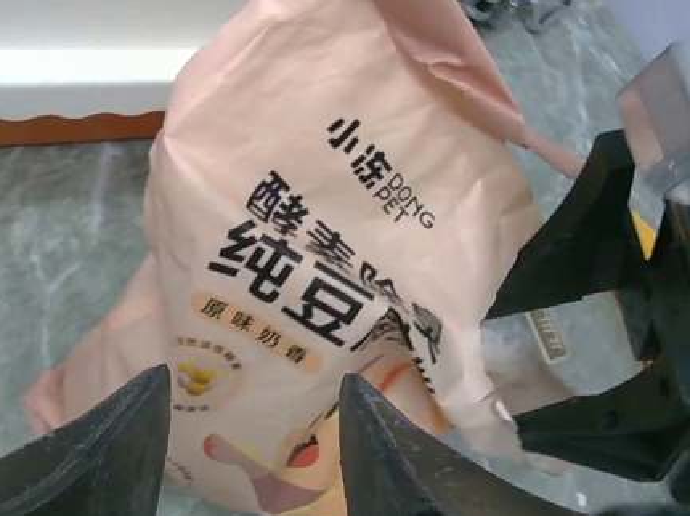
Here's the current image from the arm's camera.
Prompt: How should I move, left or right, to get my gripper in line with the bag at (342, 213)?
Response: Right.

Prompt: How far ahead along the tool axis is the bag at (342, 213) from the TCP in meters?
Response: 0.100 m.

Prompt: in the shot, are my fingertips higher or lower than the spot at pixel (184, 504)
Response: Higher.

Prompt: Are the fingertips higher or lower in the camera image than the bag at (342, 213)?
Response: Lower.

